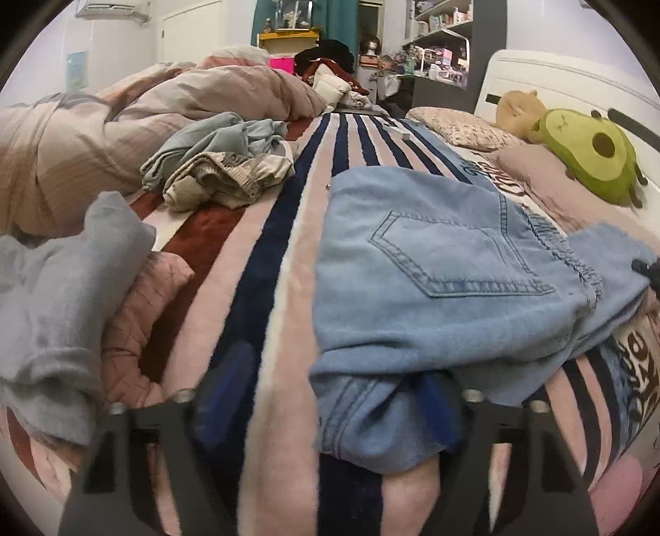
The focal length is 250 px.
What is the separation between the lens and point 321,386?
10.8 cm

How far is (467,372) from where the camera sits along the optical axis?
98mm

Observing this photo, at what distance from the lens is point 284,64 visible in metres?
1.82

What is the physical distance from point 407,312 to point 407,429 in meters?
0.06

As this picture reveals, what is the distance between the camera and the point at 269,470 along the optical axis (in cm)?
10.2

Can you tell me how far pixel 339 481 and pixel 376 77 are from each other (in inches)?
121.46

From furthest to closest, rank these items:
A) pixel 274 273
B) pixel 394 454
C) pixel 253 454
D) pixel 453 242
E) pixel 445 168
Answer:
pixel 445 168
pixel 274 273
pixel 453 242
pixel 253 454
pixel 394 454

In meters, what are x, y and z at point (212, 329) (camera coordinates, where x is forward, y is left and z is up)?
(0.167, 0.083, -0.037)

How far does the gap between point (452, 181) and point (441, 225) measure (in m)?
0.08

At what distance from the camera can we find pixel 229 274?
0.21m

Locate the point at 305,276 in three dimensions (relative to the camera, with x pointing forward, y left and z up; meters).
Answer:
(0.216, 0.018, 0.002)

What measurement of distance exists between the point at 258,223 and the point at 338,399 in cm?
22.9

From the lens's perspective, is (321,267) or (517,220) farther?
(517,220)

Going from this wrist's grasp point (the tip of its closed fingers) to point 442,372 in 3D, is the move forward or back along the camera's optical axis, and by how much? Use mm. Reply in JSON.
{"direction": "back", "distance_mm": 39}

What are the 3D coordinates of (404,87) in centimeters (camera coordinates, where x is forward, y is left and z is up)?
(122.6, -49.1, 122.1)

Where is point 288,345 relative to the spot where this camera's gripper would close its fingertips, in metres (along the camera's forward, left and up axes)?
(0.033, 0.025, -0.010)

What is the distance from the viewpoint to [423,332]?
4.01 inches

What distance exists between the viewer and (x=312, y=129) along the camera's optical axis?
2.394 feet

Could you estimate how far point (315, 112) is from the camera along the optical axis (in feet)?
2.86

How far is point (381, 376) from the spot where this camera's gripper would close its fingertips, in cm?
4.0

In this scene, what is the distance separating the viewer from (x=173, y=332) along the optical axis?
159 millimetres

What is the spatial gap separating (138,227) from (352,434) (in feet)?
0.54

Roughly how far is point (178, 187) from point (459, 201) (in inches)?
12.76

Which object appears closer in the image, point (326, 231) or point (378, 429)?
point (378, 429)

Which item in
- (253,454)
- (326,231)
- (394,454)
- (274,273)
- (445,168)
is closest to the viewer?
(394,454)

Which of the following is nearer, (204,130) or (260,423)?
(260,423)

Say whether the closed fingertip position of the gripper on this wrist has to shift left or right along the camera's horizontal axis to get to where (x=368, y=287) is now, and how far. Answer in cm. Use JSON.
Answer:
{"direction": "right", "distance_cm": 2.2}
